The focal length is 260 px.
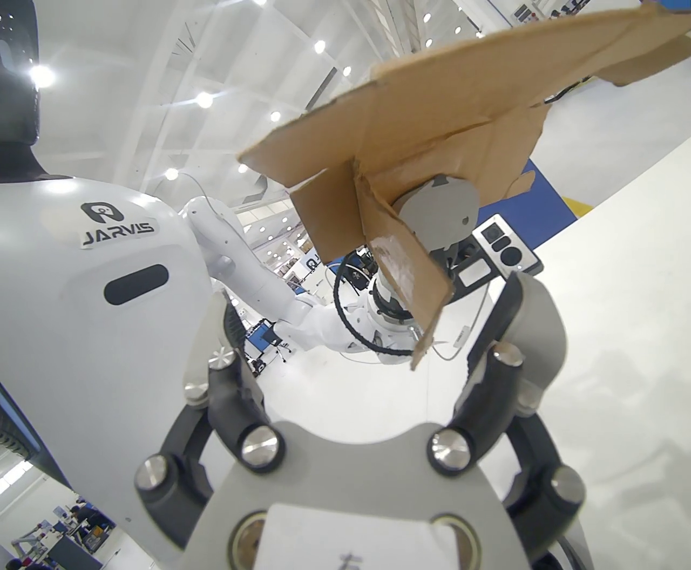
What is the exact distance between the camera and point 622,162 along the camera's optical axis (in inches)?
71.43

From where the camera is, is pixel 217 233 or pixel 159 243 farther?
pixel 217 233

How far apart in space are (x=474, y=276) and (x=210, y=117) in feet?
18.479

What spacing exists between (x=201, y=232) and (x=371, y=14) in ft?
20.873

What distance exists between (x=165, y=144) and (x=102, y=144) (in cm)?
89.7

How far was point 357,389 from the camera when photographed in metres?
2.318

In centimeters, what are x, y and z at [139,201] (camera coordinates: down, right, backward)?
(-8.3, -25.2, -28.8)

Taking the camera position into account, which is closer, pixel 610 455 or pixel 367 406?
pixel 610 455

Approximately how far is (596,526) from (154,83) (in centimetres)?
538.9

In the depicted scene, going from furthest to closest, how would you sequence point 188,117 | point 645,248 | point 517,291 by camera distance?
point 188,117
point 645,248
point 517,291

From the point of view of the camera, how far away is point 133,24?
9.395 feet

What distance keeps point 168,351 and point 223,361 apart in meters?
0.252

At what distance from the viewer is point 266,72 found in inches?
174.51

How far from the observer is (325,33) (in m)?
4.575

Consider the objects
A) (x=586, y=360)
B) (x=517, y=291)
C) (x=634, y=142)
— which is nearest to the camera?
(x=517, y=291)

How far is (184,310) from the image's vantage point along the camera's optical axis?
30.0 cm

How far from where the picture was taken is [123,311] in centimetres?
23.7

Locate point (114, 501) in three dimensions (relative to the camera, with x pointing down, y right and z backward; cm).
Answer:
(23.0, -24.2, -22.5)

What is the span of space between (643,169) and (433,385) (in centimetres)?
197.1

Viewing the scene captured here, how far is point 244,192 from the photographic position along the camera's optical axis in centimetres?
590.2

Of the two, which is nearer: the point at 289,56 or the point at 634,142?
the point at 634,142

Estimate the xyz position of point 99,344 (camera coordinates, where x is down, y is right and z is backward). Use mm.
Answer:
(65, -229, -214)

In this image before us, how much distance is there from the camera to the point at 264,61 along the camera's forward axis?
425.3cm
